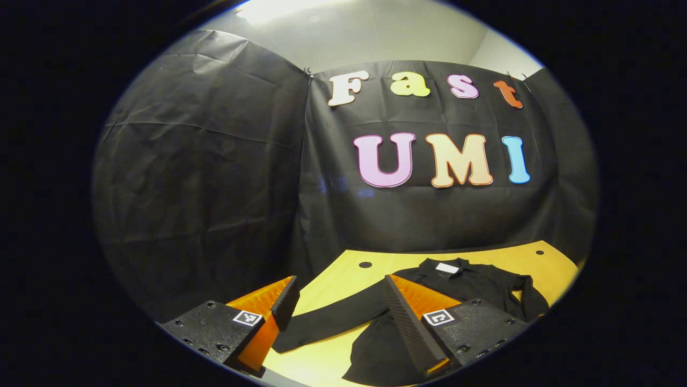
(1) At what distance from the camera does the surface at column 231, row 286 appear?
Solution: 43.1 centimetres
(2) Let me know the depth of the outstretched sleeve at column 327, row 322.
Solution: 28.7 centimetres
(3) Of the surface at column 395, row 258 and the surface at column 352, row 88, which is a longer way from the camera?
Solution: the surface at column 352, row 88
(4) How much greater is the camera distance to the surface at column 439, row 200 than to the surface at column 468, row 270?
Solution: 29.2 centimetres
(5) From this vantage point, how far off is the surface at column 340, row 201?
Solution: 90.6 centimetres
